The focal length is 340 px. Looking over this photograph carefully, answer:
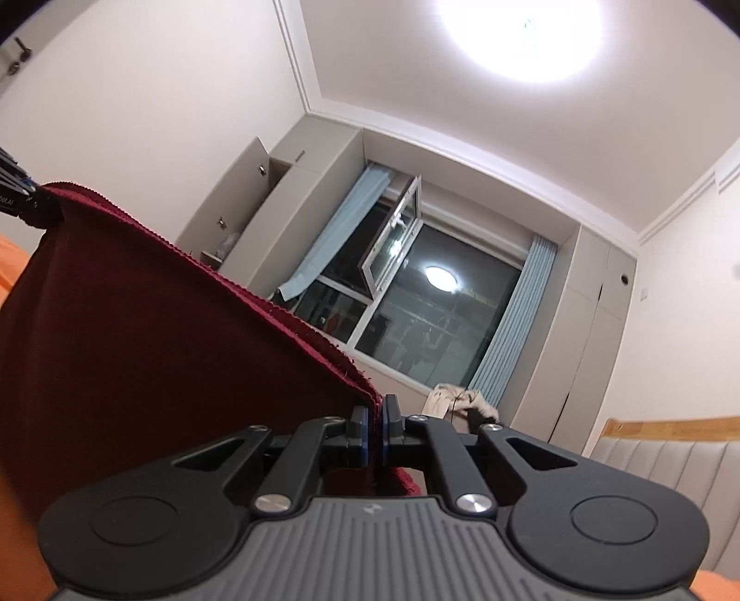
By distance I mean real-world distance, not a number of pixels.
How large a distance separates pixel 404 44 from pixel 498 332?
2127 mm

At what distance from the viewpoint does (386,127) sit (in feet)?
7.857

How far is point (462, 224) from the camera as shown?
9.198 feet

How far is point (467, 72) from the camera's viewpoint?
66.73 inches

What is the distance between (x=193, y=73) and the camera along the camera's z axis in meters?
1.380

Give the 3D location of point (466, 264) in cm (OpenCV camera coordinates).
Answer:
(80.5, -53.3, 294.5)

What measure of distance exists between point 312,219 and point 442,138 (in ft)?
3.875

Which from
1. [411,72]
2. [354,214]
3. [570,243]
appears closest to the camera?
[411,72]

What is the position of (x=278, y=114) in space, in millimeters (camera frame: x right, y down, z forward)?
(-750, -1622, 2226)

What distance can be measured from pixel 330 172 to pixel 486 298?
1.666 m

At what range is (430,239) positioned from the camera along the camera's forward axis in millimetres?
2988

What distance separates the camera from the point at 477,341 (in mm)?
2820

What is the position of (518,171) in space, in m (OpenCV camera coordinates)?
(1.060, -1.141, 2.227)

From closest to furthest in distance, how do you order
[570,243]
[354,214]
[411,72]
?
[411,72]
[570,243]
[354,214]

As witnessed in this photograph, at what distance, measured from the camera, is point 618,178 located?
174.5 cm

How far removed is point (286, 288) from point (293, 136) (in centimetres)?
129.9

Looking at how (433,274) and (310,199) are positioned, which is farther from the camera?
(433,274)

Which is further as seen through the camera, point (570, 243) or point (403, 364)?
point (403, 364)

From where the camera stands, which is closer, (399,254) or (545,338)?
(545,338)

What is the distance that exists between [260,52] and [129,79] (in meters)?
0.993

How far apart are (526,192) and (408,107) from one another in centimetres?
109.7

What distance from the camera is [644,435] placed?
1015 millimetres

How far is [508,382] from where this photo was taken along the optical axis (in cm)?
227.4
